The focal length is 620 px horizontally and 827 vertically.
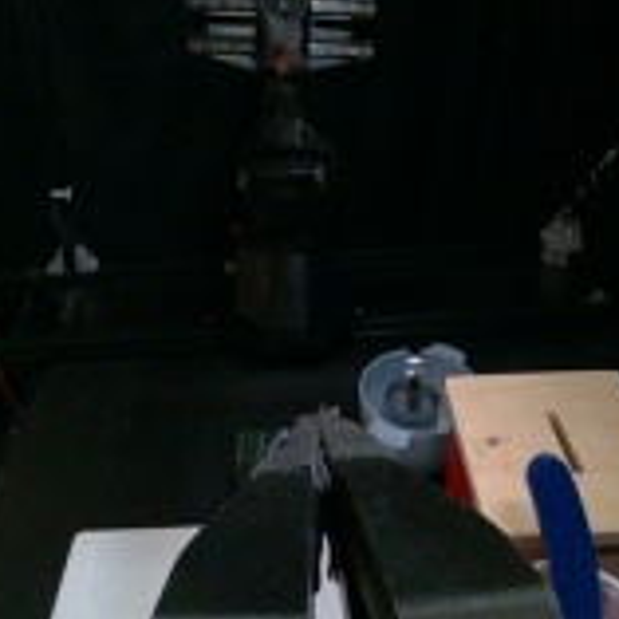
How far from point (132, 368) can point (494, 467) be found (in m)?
0.455

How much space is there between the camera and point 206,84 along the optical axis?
0.854m

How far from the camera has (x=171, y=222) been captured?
0.905 m

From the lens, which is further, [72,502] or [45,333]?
[45,333]

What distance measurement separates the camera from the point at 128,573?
0.499 metres

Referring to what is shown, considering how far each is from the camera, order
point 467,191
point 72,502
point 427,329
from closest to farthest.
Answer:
point 72,502 < point 427,329 < point 467,191

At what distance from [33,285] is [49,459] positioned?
29.6 cm

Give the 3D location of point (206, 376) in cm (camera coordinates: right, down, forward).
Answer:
(-11.9, 5.9, 71.4)

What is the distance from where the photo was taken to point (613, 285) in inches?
32.35

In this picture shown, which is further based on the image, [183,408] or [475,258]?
[475,258]

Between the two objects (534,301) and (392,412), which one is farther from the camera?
(534,301)

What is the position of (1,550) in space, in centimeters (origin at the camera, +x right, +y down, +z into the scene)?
(-26.7, 15.6, 51.8)

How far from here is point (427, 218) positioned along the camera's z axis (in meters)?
0.928

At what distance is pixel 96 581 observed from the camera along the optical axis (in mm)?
492

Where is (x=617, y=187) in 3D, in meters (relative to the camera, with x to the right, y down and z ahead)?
(0.395, -0.117, 0.813)

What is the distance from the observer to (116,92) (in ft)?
2.796

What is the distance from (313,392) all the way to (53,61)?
0.496 meters

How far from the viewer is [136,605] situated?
0.475 m

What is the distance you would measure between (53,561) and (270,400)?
10.07 inches

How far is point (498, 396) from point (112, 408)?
41.0 centimetres

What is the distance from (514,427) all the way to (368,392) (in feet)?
0.603

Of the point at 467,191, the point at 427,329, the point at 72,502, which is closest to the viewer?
the point at 72,502

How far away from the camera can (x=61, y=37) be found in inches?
32.73
